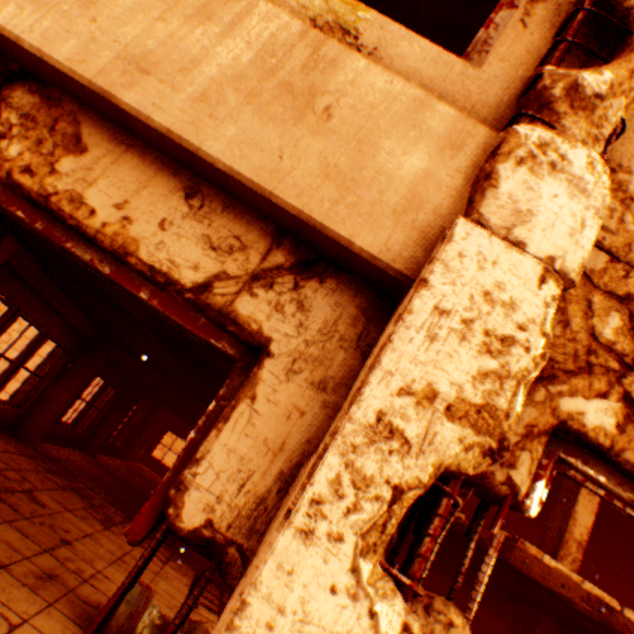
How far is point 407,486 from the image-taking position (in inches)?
45.0

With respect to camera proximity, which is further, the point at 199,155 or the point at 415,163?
the point at 415,163

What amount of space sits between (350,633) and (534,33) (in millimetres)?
2261

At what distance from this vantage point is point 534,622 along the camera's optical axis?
7982 mm

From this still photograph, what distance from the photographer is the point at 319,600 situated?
3.41ft

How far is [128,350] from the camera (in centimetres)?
1060

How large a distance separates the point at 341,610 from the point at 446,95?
1714mm

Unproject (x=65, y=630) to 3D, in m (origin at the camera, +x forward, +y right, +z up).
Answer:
(4.09, -2.10, -2.58)

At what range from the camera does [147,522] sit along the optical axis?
4.20 feet

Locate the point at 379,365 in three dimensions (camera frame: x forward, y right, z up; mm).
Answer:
(1222, 154, -118)

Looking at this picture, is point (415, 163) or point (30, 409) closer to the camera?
point (415, 163)

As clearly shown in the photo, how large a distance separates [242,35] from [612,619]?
7697 mm

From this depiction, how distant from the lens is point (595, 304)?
164 centimetres

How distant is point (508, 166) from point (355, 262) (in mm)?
583

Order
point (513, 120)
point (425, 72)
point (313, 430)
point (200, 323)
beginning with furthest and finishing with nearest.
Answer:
point (425, 72)
point (513, 120)
point (200, 323)
point (313, 430)

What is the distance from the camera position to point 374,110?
158cm

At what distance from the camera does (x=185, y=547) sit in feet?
32.6

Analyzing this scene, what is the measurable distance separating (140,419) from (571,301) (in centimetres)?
2023

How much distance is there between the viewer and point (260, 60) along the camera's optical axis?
1570mm

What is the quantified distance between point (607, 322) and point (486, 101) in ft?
3.05

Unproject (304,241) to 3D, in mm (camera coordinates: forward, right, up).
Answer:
(1526, -43, 248)

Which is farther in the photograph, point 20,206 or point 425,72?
point 425,72

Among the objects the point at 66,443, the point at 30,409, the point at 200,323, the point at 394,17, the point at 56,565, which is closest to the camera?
the point at 200,323
